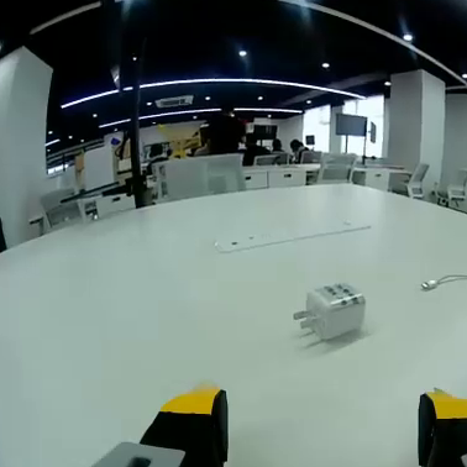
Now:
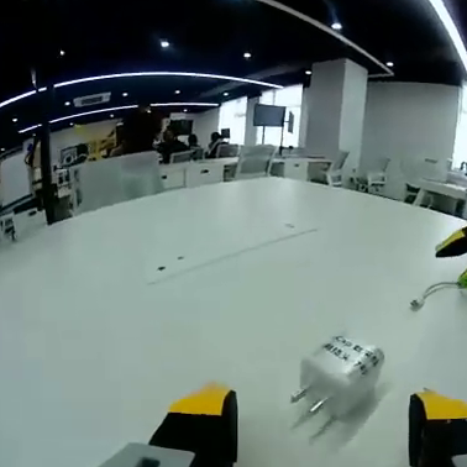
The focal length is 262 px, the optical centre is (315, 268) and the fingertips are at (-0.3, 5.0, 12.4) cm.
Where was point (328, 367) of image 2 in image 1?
[322, 299]
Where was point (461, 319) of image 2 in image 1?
out of view
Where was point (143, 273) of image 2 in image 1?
[216, 246]
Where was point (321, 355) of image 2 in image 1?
[321, 292]
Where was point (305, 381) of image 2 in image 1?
[307, 309]
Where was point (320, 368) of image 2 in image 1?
[316, 299]
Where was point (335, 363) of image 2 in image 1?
[328, 298]
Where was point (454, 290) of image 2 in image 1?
out of view
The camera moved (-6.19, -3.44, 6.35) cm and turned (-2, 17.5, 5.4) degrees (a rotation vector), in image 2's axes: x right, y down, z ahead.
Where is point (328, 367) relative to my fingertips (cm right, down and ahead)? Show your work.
Match in image 1: (322, 299)
Lens distortion: small
Without the rotation = (322, 299) rotated by (2, -17.5, -5.4) degrees = (243, 294)
Disparity in x = 243 − 328 = -85 px
Pixels from centre = 243 − 315 = -72 px
Depth = (focal length × move right − pixels from centre × move ahead) / disparity = (262 × (-6.19) − (-72) × 6.35) / (-85) = (-1621.78 − (-457.2)) / (-85) = -1164.58 / (-85) = 13.7 cm
Right of the camera ≈ 0.7 cm
Down from the camera ≈ 5.4 cm
From the fingertips = (right, down, depth) − fingertips = (0.7, 5.4, 13.7) − (-0.3, 5.0, 12.4) = (1.0, 0.4, 1.3) cm
If I closed now, would that point be between the fingertips? maybe
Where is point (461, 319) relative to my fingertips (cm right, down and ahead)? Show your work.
Match in image 1: out of view, so can't triangulate
Estimated depth ≈ 23.4 cm
Right of the camera ≈ 14.9 cm
Down from the camera ≈ 5.2 cm
From the fingertips = (right, down, depth) − fingertips = (14.9, 5.2, 23.4) − (-0.3, 5.0, 12.4) = (15.2, 0.2, 11.0) cm
If I closed now, would that point be between the fingertips? no
